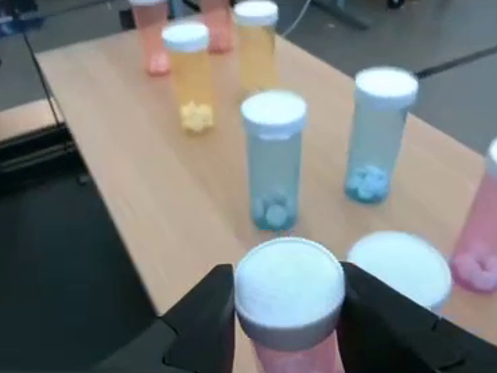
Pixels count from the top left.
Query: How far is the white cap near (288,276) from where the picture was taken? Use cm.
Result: Roughly 10.3 cm
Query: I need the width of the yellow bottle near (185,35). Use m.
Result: Roughly 0.023 m
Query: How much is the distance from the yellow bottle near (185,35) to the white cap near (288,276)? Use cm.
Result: Roughly 18.7 cm
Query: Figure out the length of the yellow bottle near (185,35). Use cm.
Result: Roughly 6.5 cm
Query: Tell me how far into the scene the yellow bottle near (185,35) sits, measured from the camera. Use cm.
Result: Roughly 24.6 cm
